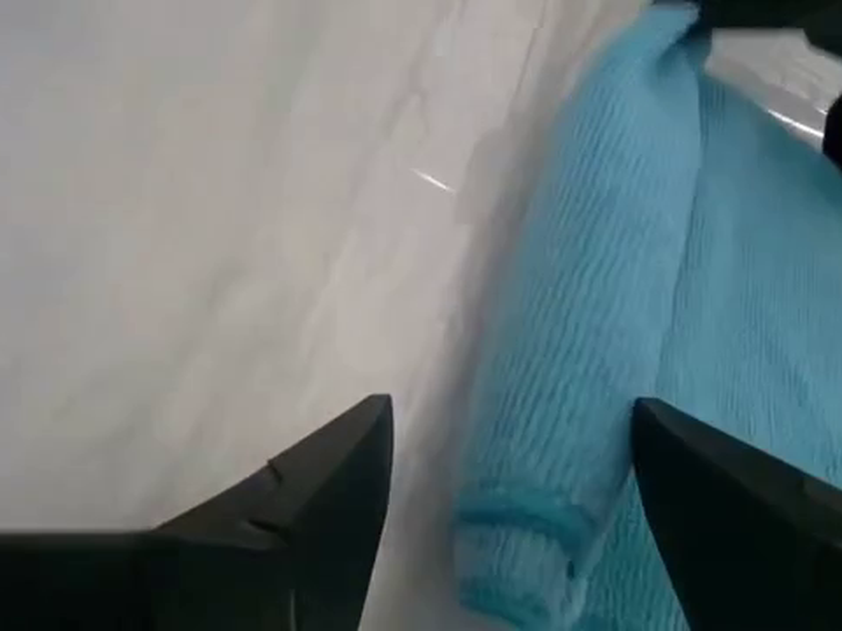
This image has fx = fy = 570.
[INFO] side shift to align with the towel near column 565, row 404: 1 cm to the right.
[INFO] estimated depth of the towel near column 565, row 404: 11 cm.
